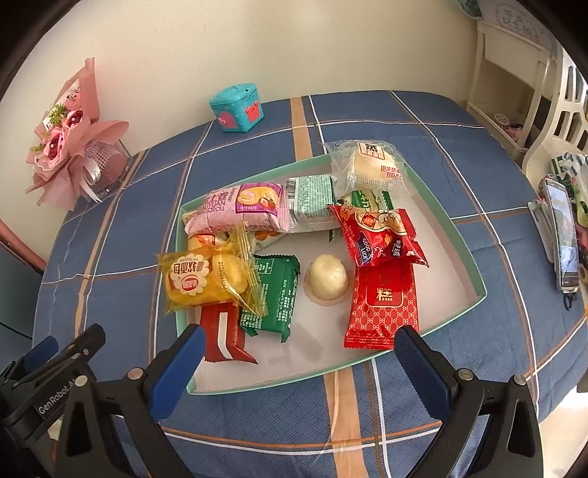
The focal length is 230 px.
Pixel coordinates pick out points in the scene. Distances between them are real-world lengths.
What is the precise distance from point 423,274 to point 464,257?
4.7 centimetres

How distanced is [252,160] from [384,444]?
386 millimetres

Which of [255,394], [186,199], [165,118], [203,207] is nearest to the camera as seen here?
[255,394]

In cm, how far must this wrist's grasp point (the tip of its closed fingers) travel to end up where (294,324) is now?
7.2

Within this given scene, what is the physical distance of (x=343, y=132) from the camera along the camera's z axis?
0.315 m

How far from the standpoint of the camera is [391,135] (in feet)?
0.979

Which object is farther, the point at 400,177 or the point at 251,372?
the point at 400,177

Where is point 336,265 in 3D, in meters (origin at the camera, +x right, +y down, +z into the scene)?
(0.031, 0.005, 0.182)

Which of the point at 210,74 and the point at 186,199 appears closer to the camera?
the point at 186,199

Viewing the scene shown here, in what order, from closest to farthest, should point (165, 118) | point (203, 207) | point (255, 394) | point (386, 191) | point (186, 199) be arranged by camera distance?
point (255, 394)
point (203, 207)
point (386, 191)
point (186, 199)
point (165, 118)

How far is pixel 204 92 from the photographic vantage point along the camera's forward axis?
372 millimetres

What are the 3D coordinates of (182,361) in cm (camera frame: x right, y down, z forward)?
(-4.4, 3.9, 7.2)

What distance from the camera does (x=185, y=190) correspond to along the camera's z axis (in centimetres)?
31.7

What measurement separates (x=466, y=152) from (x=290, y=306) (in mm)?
368

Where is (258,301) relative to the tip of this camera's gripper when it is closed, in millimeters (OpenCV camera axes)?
(-30, -5, 34)

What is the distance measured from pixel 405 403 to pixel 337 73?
0.570 m

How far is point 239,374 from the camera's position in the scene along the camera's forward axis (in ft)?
0.602

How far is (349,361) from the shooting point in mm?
174

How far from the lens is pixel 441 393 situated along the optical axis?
53 mm

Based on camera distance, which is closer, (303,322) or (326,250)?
(303,322)

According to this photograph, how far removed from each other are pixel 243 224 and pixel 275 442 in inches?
7.44

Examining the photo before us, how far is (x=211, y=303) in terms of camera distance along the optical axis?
0.167m

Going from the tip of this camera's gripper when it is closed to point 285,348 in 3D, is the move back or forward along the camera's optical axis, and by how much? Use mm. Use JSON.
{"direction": "forward", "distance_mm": 60}

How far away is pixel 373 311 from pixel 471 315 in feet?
0.370

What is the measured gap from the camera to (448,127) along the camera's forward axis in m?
0.303

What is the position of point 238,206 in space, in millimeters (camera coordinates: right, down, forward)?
(-53, -46, 192)

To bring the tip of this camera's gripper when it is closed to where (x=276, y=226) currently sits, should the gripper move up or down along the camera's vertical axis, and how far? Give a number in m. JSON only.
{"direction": "up", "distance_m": 0.064}
